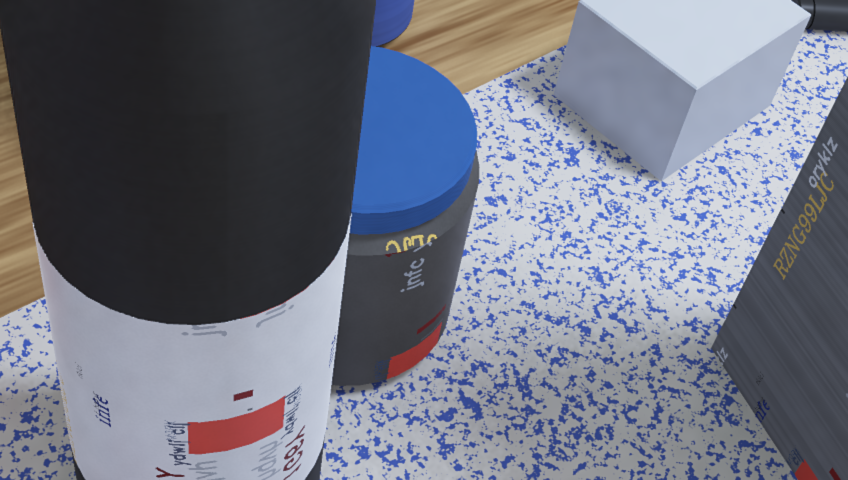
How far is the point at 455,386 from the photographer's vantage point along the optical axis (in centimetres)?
52.4

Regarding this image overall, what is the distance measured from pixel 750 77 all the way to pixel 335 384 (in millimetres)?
244

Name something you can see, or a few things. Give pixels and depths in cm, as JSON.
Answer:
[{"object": "box", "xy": [675, 71], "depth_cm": 56.9}]

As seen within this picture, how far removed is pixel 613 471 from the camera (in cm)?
50.8

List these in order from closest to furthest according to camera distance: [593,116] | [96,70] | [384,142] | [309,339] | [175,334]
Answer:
1. [96,70]
2. [175,334]
3. [309,339]
4. [384,142]
5. [593,116]

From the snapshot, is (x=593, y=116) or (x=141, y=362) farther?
(x=593, y=116)

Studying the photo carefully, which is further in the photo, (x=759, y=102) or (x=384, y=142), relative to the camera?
(x=759, y=102)

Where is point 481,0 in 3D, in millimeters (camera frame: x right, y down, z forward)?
(30, -123, 678)

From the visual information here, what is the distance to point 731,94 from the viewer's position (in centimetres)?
60.0

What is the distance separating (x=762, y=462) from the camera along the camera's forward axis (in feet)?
1.702

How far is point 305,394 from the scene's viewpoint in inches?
15.67

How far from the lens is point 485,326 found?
54.5cm

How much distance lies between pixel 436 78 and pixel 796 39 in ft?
0.718

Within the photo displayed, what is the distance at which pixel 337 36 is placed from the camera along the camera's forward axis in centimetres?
29.4

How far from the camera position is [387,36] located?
638 mm

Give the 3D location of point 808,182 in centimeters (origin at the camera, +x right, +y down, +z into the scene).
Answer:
(13.6, -2.0, 46.4)

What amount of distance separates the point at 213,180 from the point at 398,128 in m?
0.169

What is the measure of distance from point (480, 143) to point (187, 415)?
273mm
